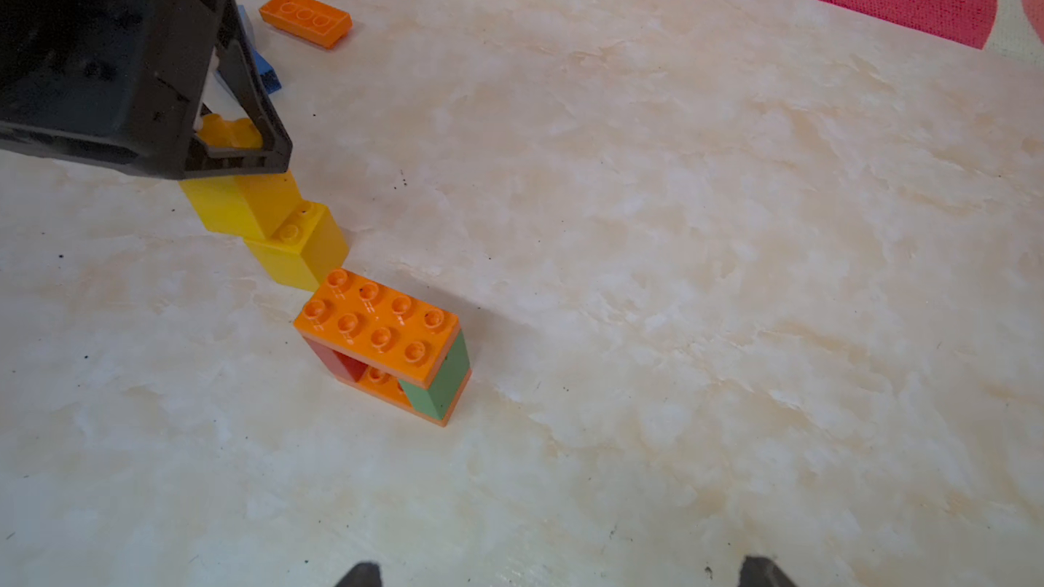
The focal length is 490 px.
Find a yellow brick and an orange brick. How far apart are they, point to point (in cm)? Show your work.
Yellow brick: pixel (307, 249), depth: about 25.4 cm
Orange brick: pixel (360, 319), depth: about 21.1 cm
Difference in the image plane: about 5.6 cm
Depth difference = 25.4 - 21.1 = 4.3 cm
Distance = sqrt(difference in the image plane^2 + depth difference^2) = sqrt(5.6^2 + 4.3^2) = 7.1 cm
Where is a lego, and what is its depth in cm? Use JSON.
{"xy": [293, 12], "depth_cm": 39.2}
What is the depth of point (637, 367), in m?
0.273
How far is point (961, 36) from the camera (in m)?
0.475
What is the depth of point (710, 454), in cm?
25.2
